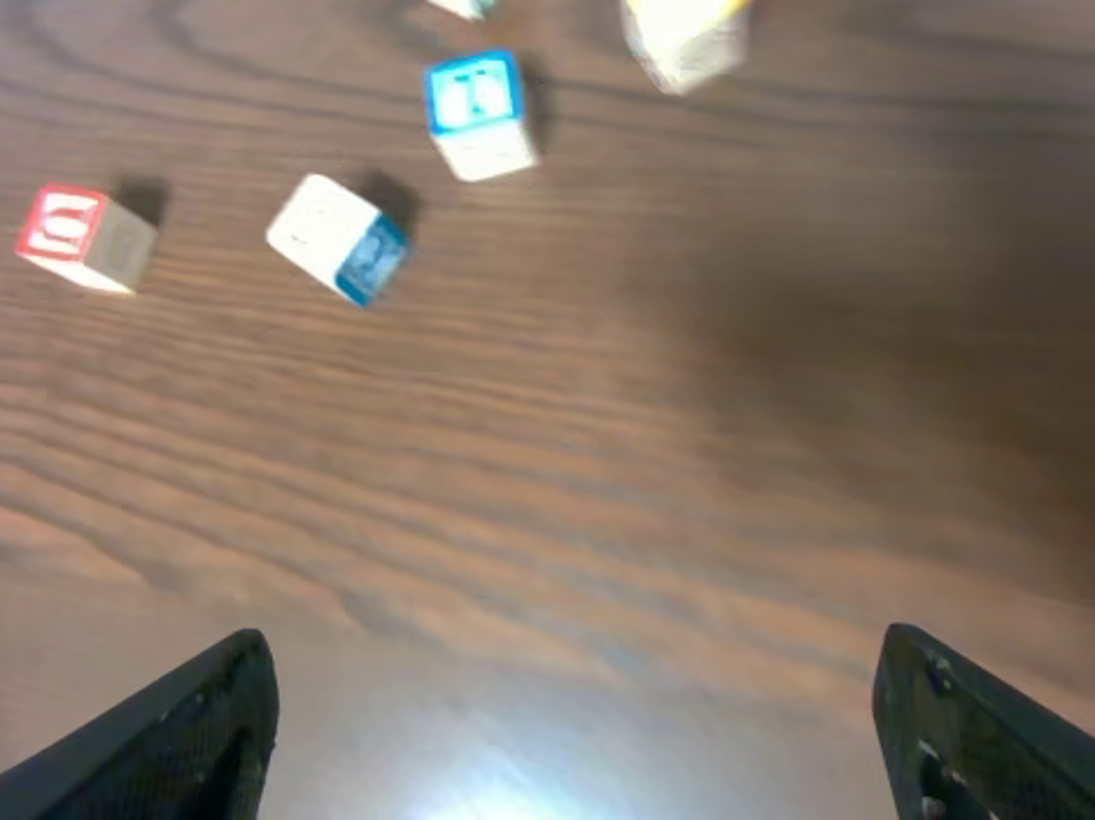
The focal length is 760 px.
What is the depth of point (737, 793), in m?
0.225
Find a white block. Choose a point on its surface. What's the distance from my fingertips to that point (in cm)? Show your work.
Where the fingertips would meet: pixel (559, 694), depth: about 9.5 cm
White block: pixel (471, 85), depth: about 26.3 cm
Ahead = object depth - fingertip depth = 26.3 - 9.5 = 16.8 cm
Right of the fingertips: about -3.1 cm
Down from the fingertips: about -15.0 cm
Distance = sqrt(ahead^2 + right^2 + down^2) = sqrt(16.8^2 + (-3.1)^2 + (-15.0)^2) = 22.7 cm
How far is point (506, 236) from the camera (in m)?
0.282
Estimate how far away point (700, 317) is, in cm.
26.0
